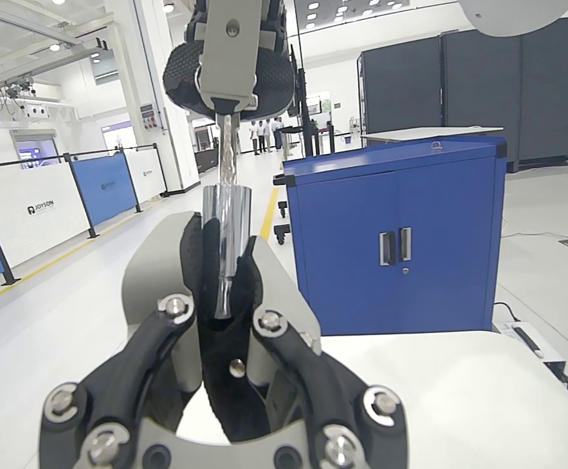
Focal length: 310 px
The camera depth at the spot at pixel (14, 84) is 191.9 inches.
The estimated depth of the spot at pixel (130, 4) from the camera is 180.9 inches.
From where the picture was taken, the spot at pixel (467, 288) is about 43.4 inches away.
The spot at pixel (356, 288) is more remote from the camera than the spot at pixel (543, 390) by 28.0 inches.
The range from the camera to the spot at pixel (15, 317) is 75.5 inches.
